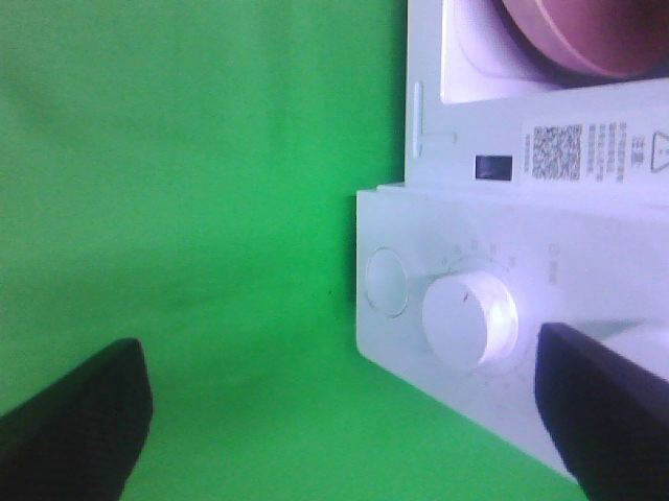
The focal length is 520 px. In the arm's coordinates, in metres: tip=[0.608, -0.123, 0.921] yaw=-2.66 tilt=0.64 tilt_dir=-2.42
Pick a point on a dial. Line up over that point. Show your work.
Dial: at (469, 320)
Spot straight below the gripper: (135, 239)
Gap right in the image: about 0.085 m
Gap up in the image: about -0.019 m
Image right, in the arm's axes = (cos(yaw), sin(yaw)) = (cos(-2.66), sin(-2.66)) = (-0.886, -0.463)
Image up, in the arm's axes = (-sin(yaw), cos(yaw)) = (0.463, -0.886)
Move = gap right * image right + gap up * image up = 0.085 * (-0.886, -0.463) + (-0.019) * (0.463, -0.886) = (-0.084, -0.023) m
Goal = tip + move = (0.608, -0.123) + (-0.084, -0.023) = (0.524, -0.146) m
Length of the move = sqrt((-0.084)^2 + (-0.023)^2) = 0.087 m
Lined up to begin with (within 0.02 m)? 0.087 >= 0.02, so no
